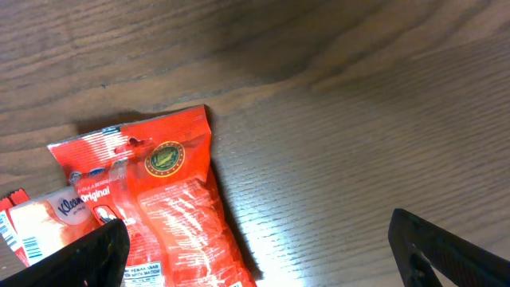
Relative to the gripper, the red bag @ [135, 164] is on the left.
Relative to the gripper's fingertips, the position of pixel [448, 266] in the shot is lower.
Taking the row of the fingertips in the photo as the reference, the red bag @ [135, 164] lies above it.
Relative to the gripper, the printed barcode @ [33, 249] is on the left.
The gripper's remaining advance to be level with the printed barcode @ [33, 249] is 5cm.
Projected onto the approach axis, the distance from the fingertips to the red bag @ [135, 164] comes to 9cm.
